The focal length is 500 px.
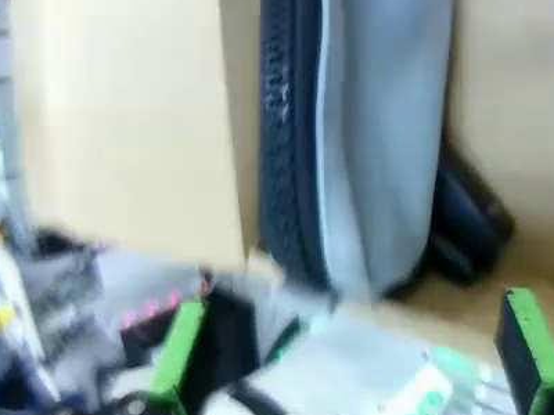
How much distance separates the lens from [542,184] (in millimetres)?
231

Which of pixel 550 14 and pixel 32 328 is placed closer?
pixel 550 14

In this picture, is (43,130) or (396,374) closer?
(43,130)

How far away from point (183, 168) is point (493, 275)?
7.08 inches

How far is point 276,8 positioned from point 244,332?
1887mm

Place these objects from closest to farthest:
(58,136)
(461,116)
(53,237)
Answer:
(461,116), (58,136), (53,237)

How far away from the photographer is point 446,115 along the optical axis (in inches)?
10.20

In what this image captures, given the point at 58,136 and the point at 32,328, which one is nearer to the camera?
the point at 58,136

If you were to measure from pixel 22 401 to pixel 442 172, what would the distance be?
2159mm

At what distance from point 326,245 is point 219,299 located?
191.0cm

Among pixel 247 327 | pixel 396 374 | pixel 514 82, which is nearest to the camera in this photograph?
pixel 514 82

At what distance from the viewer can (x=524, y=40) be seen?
0.21 m

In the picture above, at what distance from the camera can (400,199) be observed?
0.694 feet

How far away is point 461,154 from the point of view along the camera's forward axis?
259 millimetres

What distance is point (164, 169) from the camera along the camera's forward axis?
0.29 m

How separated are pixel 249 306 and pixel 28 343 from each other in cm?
91.3

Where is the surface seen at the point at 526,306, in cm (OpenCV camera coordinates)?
(6.3, 2.6, 11.7)

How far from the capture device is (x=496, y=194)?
0.25 meters

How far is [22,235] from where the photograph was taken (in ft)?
5.23

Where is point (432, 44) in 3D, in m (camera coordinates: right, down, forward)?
(0.070, -0.074, 0.214)

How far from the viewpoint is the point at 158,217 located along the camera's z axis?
0.989 ft

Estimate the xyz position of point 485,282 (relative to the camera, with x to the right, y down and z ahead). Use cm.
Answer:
(10.9, 4.1, 24.9)

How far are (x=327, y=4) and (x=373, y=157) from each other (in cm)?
6.7
